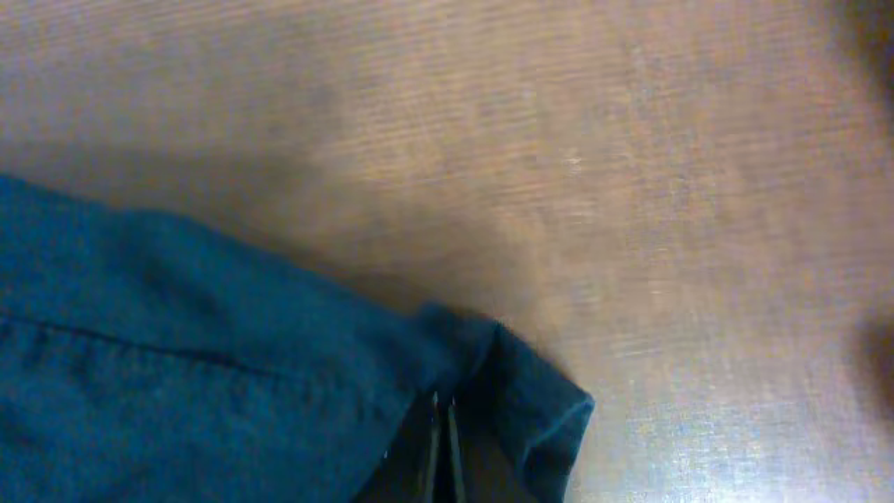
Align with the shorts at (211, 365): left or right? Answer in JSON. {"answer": "left"}
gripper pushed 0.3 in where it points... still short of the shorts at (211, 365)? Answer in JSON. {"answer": true}
